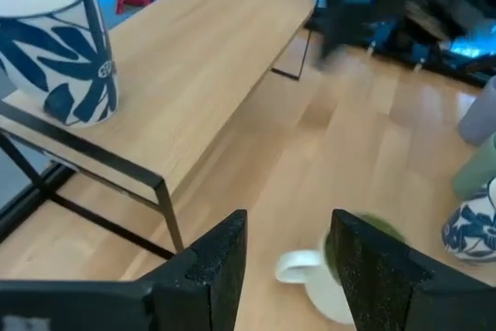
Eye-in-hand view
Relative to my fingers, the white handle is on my right.
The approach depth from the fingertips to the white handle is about 149 millimeters.
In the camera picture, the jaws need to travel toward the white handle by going down.
